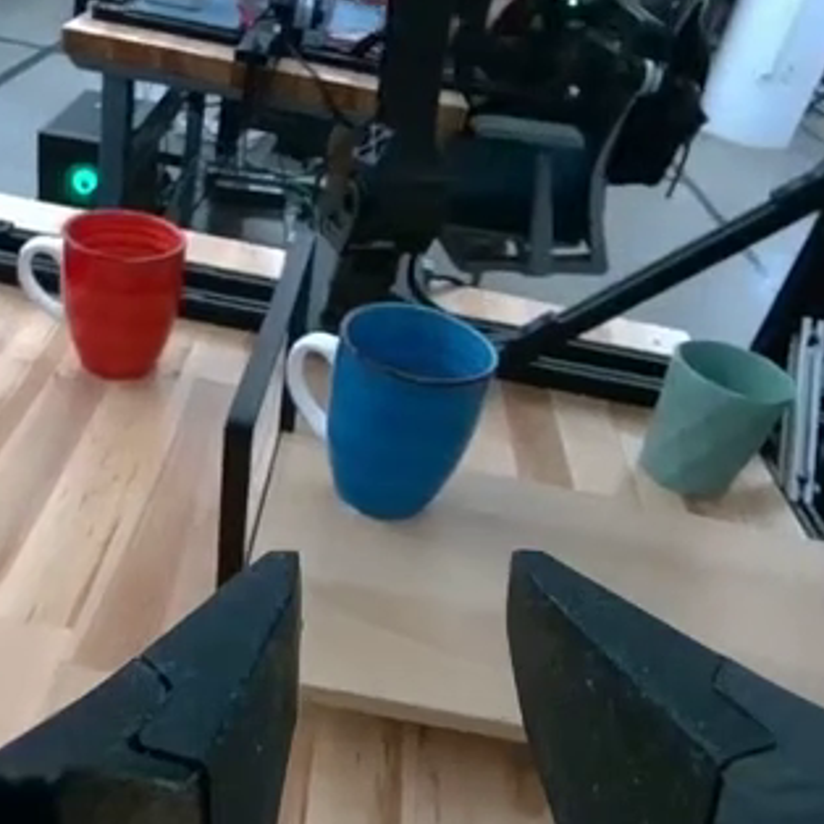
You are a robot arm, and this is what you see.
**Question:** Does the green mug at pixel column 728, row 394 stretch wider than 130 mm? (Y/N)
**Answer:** N

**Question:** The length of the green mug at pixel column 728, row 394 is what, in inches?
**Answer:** about 4.9 in

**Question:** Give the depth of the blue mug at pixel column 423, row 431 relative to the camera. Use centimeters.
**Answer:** about 45.1 cm

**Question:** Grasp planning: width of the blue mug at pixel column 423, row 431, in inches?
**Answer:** about 4.1 in

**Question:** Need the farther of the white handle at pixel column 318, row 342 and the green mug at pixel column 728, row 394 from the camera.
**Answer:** the green mug

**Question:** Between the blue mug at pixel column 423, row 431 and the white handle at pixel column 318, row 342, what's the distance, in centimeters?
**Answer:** about 8.8 cm

